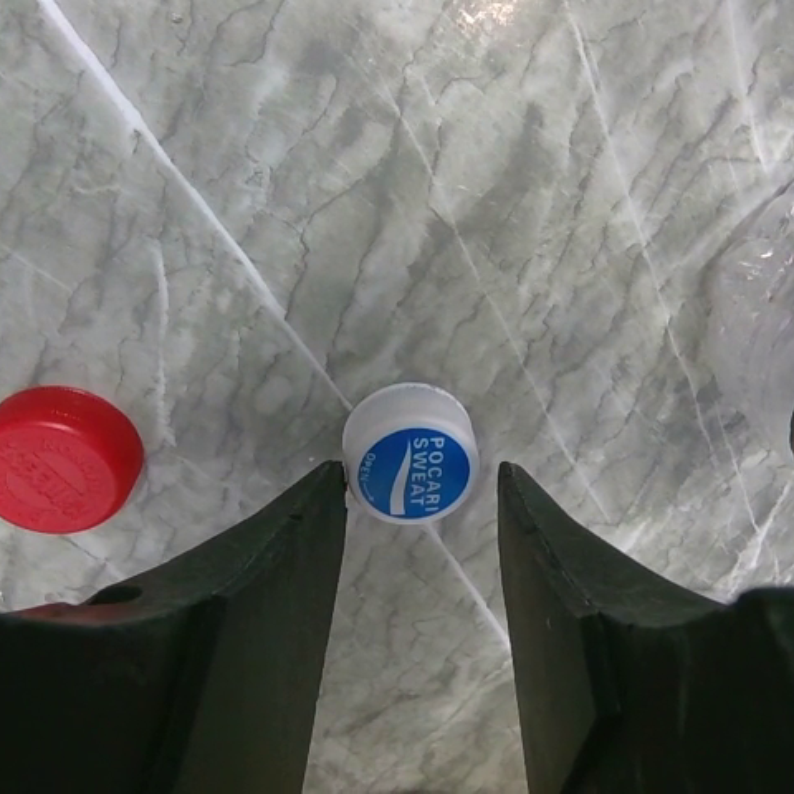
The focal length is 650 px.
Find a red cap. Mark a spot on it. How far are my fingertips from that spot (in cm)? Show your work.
Where the fingertips would meet: pixel (417, 474), depth ≈ 14.9 cm
Red cap: pixel (55, 459), depth ≈ 13.2 cm
Ahead = object depth − fingertip depth = 13.2 − 14.9 = -1.7 cm
Right of the fingertips ≈ -7.3 cm
Down from the fingertips ≈ -0.5 cm
Total distance = √(ahead² + right² + down²) = √((-1.7)² + (-7.3)² + (-0.5)²) = 7.5 cm
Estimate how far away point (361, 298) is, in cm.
13.7
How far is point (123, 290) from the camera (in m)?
0.129
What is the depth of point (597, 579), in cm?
7.9
